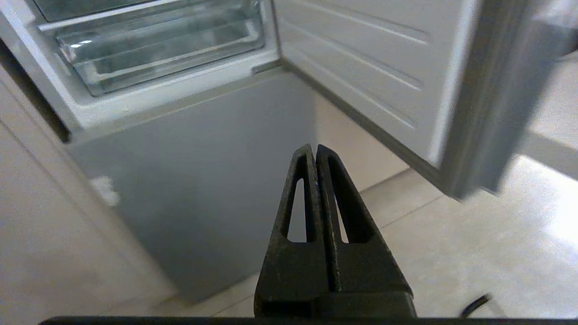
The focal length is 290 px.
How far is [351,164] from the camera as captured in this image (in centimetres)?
125.3

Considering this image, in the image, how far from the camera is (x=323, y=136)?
1.079 metres
